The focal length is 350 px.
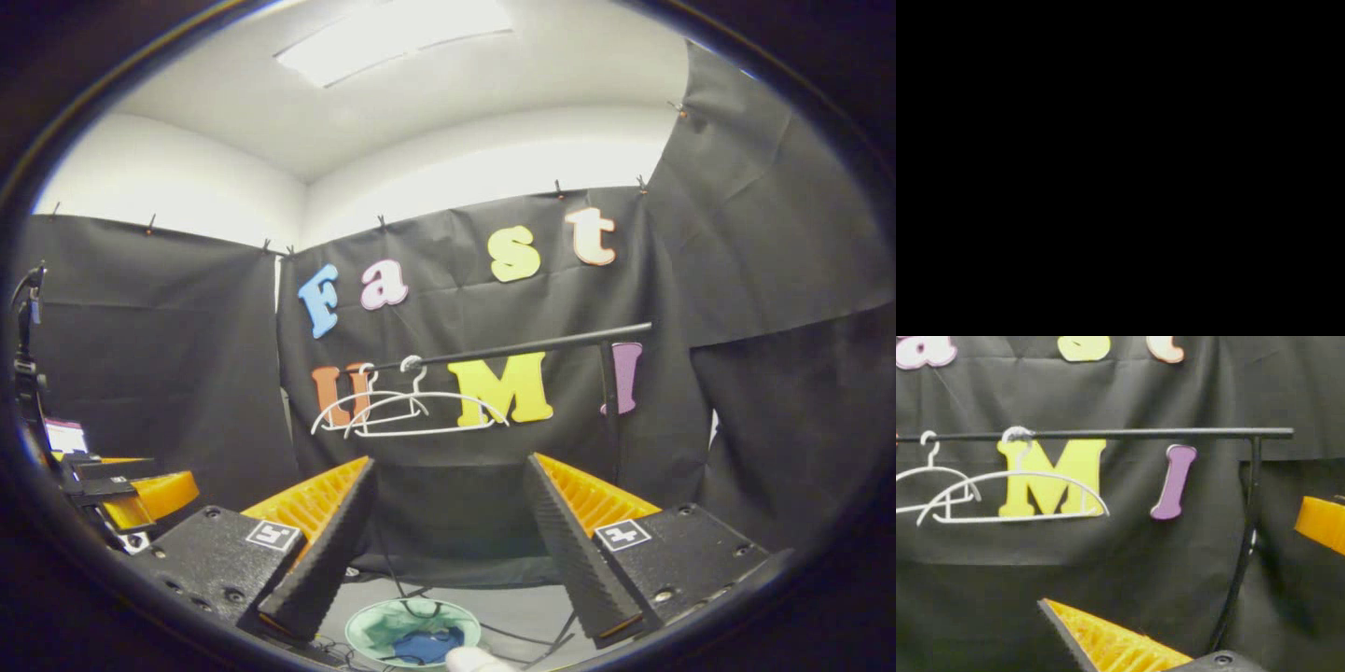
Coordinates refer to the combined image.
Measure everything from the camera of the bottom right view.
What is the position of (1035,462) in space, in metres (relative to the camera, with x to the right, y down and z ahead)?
(-0.249, -0.142, 0.995)

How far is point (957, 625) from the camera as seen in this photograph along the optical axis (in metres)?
1.00

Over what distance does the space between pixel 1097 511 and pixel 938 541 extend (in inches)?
19.72

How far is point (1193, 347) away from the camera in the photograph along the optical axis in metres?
1.09

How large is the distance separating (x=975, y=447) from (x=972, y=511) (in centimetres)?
22.5

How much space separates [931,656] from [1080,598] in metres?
0.57

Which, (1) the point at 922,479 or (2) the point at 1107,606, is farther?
(2) the point at 1107,606

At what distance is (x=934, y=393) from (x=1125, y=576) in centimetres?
90.5

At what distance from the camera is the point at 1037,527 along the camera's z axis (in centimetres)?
103.1

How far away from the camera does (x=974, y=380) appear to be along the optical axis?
36.03 inches

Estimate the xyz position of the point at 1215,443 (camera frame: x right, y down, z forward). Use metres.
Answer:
(0.335, -0.206, 1.127)

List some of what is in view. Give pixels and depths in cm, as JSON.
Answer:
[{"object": "black rail", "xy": [1125, 433], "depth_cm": 53.8}]

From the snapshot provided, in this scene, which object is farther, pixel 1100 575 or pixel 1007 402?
pixel 1100 575

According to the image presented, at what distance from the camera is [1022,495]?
3.283 feet

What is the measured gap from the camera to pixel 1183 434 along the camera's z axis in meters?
0.61

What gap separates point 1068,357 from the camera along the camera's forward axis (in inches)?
39.70

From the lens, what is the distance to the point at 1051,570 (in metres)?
1.07
